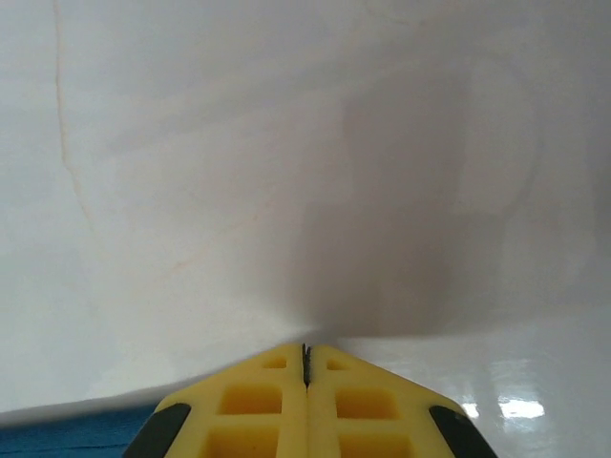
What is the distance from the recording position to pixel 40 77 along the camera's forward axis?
0.329ft

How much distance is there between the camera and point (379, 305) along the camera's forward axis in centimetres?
9.6

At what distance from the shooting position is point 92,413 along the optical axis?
13.1 centimetres

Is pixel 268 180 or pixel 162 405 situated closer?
pixel 162 405

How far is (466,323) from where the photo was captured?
9.2cm

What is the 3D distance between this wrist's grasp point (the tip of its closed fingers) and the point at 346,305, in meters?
0.02

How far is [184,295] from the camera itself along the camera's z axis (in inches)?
4.28

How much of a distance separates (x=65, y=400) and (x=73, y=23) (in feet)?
0.40

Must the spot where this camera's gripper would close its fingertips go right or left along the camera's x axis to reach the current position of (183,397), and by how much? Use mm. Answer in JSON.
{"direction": "left", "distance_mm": 22}

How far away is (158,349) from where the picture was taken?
0.382ft

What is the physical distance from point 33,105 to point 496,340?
0.452 ft

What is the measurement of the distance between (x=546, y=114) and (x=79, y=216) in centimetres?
12.2

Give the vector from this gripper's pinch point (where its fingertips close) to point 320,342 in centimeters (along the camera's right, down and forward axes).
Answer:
(0.3, -0.3, 0.9)

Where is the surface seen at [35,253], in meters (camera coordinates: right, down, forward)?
(-0.085, 0.008, 0.117)

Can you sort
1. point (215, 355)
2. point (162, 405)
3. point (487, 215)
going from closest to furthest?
point (162, 405)
point (487, 215)
point (215, 355)

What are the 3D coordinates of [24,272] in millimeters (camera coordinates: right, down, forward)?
(-91, 14, 120)

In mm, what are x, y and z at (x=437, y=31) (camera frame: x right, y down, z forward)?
(28, -41, 77)

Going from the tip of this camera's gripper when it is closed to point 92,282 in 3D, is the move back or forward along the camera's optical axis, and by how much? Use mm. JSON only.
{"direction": "forward", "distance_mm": 21}

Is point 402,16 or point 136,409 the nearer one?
point 402,16

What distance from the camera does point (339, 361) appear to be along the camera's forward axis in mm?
81

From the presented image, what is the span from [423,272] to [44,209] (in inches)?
4.35

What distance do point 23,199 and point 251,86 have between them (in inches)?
3.17

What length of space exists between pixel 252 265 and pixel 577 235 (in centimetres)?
7.7

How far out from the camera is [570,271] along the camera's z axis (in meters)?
0.08

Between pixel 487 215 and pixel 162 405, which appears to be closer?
pixel 162 405

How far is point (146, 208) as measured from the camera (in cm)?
10.4

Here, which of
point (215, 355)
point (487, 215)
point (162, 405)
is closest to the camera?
point (162, 405)
